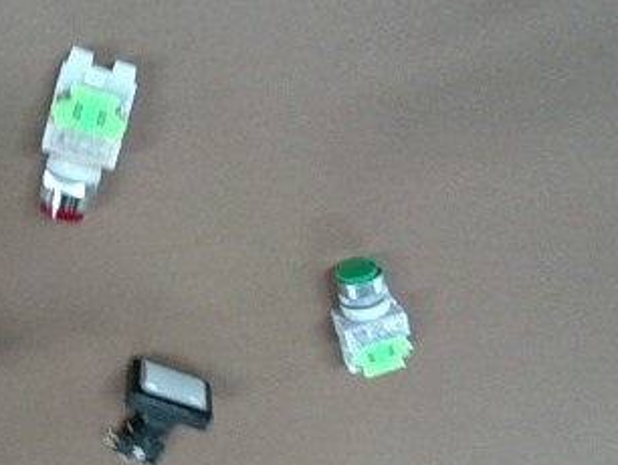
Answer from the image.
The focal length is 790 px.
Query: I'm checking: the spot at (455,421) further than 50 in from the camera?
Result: no
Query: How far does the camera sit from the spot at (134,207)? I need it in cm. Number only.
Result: 41.7
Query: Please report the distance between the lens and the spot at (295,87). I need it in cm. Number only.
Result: 41.8
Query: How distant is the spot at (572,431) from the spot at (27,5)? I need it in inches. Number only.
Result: 17.2
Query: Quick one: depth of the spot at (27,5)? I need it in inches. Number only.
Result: 14.5
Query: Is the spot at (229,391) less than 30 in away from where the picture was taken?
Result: yes
